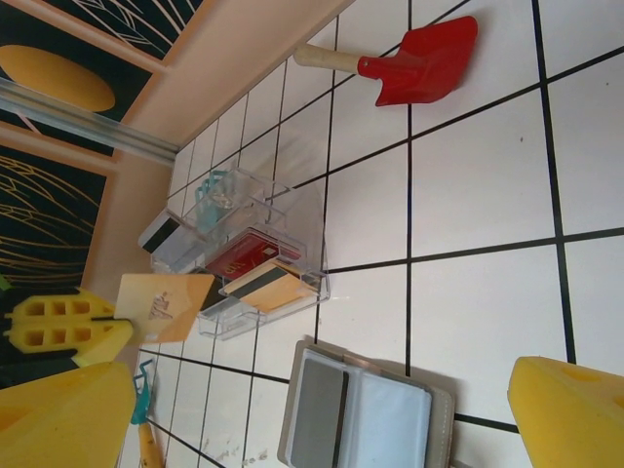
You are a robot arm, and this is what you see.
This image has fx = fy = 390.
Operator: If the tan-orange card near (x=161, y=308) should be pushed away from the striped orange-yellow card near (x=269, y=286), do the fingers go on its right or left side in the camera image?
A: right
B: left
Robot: A
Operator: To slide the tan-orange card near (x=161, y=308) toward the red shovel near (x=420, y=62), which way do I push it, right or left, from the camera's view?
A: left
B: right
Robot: B
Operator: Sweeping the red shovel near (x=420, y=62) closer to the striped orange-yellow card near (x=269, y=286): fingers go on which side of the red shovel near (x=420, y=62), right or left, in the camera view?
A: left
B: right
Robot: B
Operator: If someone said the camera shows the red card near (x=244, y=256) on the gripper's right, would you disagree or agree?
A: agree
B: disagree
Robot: B
